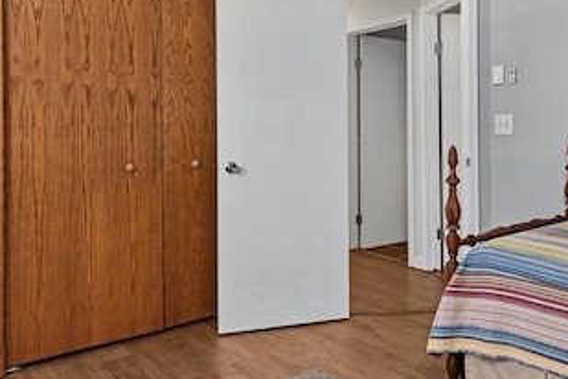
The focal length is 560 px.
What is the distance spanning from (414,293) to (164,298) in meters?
1.67

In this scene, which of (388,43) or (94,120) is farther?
(388,43)

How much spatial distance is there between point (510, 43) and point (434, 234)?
1737 mm

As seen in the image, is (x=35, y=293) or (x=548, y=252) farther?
(x=35, y=293)

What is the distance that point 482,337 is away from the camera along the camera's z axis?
2.12 m

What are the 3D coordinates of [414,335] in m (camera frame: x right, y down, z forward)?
(0.73, 0.80, 3.14)

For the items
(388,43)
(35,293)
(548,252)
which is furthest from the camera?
(388,43)

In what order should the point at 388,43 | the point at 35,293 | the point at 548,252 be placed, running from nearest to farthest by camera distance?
the point at 548,252 → the point at 35,293 → the point at 388,43

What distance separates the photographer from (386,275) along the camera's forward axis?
437 centimetres

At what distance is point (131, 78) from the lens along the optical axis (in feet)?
10.0

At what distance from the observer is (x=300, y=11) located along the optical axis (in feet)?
10.5

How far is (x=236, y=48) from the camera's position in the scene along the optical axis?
3.11 meters

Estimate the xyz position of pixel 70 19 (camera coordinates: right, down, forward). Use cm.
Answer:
(-105, -86, 284)

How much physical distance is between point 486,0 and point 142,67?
2101mm

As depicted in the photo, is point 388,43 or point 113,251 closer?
point 113,251

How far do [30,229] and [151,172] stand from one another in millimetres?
653

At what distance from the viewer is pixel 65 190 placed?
2.94m

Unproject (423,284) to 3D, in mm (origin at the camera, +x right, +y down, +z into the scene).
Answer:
(1036, 682, 4109)

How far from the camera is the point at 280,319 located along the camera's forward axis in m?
3.36

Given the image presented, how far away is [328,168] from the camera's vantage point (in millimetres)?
3354

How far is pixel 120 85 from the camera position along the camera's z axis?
3.03m

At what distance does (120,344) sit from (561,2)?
3.04 meters

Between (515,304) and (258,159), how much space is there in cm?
167
